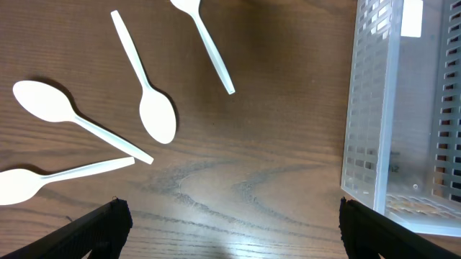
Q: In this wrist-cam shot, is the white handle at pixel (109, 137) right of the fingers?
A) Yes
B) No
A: B) No
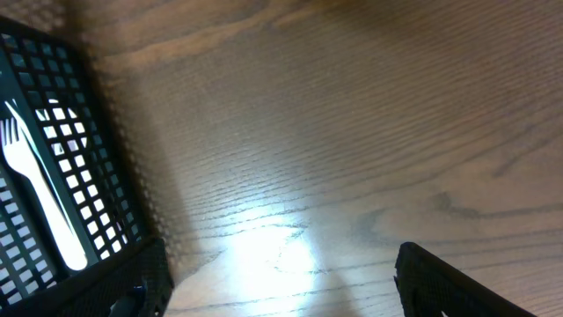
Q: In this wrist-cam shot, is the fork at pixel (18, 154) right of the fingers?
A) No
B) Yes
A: A) No
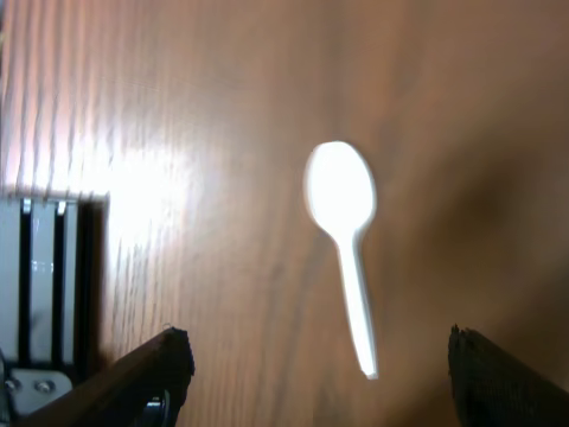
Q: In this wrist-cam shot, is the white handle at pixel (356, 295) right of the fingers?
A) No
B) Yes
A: B) Yes
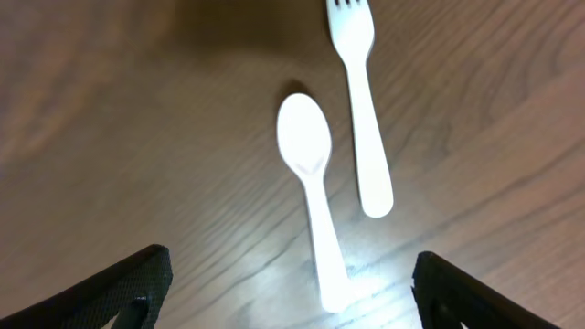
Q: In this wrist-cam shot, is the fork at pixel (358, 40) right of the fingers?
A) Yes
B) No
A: A) Yes
